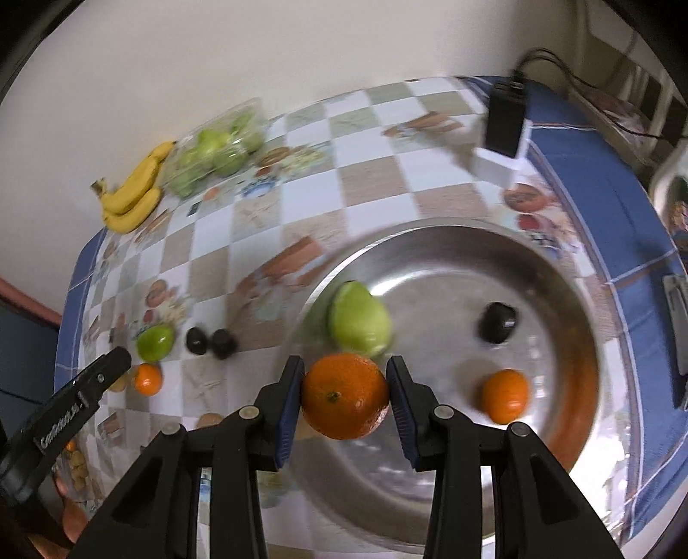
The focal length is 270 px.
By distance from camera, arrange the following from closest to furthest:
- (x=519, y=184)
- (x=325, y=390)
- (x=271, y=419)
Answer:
(x=271, y=419) < (x=325, y=390) < (x=519, y=184)

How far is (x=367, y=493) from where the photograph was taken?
14.6cm

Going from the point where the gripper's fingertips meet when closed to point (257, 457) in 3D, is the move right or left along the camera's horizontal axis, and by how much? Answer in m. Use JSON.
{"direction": "left", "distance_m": 0.025}

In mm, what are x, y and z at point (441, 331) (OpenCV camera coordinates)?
(72, 26, 182)

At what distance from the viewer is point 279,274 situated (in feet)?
0.779

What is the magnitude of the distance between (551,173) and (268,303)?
0.329 metres

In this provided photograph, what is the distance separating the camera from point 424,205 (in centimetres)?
22.4

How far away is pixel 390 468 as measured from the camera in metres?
0.156

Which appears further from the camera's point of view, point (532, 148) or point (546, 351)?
point (532, 148)

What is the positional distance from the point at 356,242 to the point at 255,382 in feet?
0.491

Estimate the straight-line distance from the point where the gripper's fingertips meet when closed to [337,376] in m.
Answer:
0.027

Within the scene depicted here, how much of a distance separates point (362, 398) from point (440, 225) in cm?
13.5

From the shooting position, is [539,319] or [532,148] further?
[532,148]

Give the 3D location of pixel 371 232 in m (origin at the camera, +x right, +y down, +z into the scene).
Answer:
(0.025, -0.056, 0.228)

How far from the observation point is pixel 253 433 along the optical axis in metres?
0.069

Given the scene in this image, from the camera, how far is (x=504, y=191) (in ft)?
0.680

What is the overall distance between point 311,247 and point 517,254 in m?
0.176

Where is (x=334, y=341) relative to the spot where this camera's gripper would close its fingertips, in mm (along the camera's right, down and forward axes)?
(-7, -2, 67)

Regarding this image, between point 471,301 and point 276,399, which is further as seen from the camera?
point 471,301

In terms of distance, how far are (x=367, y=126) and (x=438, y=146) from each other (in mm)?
98

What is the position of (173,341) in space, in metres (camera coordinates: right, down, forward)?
(-0.182, 0.049, 0.238)

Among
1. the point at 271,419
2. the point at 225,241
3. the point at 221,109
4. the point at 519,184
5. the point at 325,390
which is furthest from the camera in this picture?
the point at 221,109

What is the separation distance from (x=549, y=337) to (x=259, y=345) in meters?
0.237

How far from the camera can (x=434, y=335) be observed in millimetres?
182

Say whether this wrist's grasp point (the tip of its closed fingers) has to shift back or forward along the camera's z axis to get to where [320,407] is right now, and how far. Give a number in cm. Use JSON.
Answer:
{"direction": "back", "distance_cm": 3.1}

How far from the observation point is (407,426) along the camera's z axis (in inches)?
3.05

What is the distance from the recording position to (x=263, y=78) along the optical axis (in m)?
0.294
